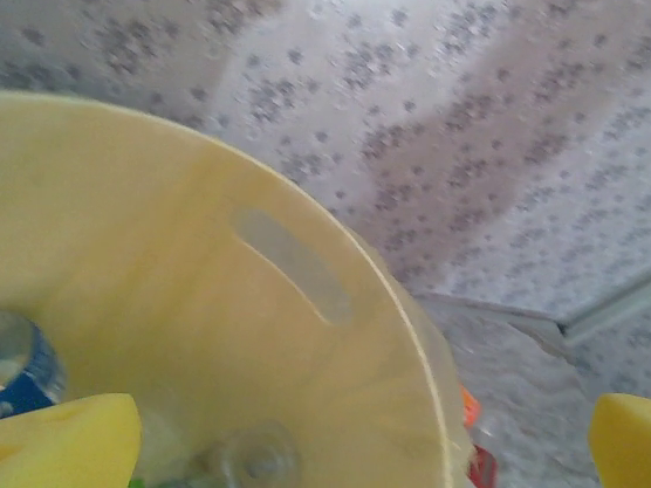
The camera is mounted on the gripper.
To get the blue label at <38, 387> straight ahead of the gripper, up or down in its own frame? Down.
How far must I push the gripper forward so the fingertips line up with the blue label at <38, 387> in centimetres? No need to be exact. Approx. 12cm.
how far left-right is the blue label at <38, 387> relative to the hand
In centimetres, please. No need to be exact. Left by 18cm.
